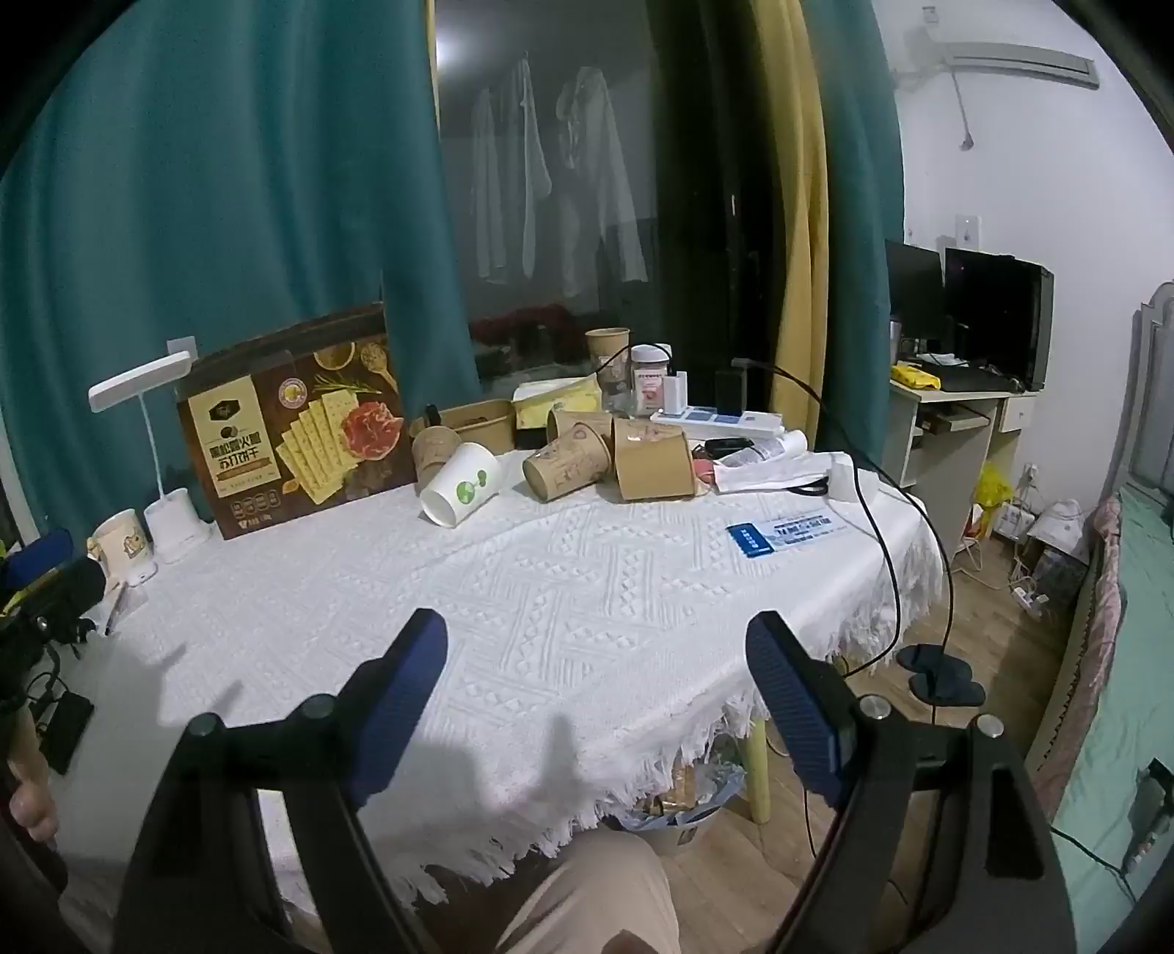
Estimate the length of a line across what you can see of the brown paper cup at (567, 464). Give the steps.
Real size ≈ 6.3 cm
Edge pixels: (551, 442), (583, 486)
Apparent size = √((583 - 551)² + (486 - 442)²) = 54 px
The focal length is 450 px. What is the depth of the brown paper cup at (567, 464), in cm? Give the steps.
Depth = focal length × real size / apparent size = 450 × 6.3 / 54 = 52.5 cm
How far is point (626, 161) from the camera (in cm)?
104.3
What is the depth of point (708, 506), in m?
0.478
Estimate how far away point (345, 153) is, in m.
0.453
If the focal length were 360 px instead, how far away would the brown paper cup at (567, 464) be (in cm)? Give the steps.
Depth = focal length × real size / apparent size = 360 × 6.3 / 54 = 42.0 cm
